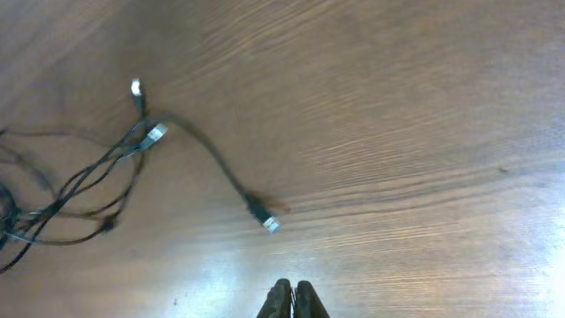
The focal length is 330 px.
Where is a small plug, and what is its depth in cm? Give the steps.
Location: (264, 217)
Endpoints: (246, 196), (276, 230)
Size in pixels = √((276 − 246)² + (230 − 196)²) = 45 px
Actual size ≈ 4.9 cm
Distance from the camera = focal length × actual size ÷ size in pixels = 330 × 4.9 ÷ 45 = 35.9 cm
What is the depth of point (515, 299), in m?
0.27
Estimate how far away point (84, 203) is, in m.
0.47
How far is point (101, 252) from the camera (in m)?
0.50
